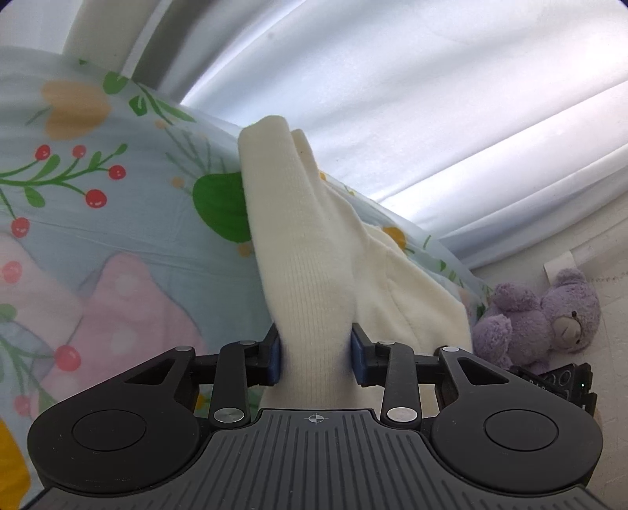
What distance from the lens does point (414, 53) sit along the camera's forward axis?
229mm

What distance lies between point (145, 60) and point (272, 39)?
0.117 m

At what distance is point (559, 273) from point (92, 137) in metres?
0.758

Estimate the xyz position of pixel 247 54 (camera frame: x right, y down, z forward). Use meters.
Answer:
(-0.060, -0.185, 0.214)

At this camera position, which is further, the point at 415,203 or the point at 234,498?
the point at 415,203

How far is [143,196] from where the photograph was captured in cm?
16.3

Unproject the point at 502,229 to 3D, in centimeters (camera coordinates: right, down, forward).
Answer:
(44.6, -7.1, 59.4)

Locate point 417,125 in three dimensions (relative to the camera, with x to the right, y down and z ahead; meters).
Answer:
(0.130, -0.168, 0.328)

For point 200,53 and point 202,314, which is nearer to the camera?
point 202,314

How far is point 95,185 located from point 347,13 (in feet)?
0.776

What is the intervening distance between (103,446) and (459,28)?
1.172 feet

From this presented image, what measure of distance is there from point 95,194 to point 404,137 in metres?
0.348

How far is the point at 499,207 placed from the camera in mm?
475

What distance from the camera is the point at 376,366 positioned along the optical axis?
3.99 inches

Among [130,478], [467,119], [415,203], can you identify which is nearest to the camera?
[130,478]

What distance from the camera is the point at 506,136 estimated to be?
32.7cm

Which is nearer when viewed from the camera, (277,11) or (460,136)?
(277,11)

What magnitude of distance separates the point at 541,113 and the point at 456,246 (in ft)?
1.396

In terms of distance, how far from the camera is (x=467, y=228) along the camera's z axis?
557 millimetres

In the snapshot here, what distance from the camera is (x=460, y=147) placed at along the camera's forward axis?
358mm

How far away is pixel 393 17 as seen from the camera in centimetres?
18.9

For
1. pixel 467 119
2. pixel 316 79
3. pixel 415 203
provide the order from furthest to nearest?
pixel 415 203 > pixel 467 119 > pixel 316 79

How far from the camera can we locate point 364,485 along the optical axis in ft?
0.134
